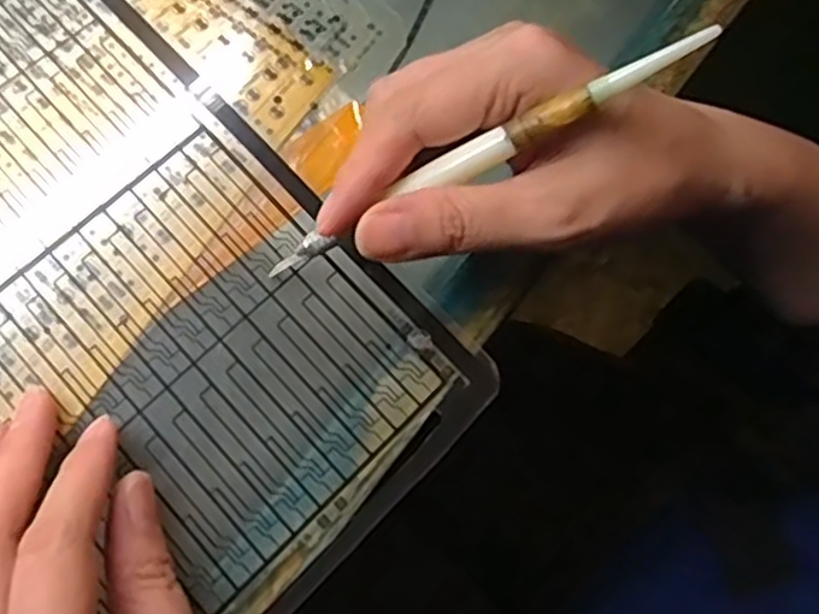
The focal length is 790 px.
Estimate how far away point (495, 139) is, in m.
0.230
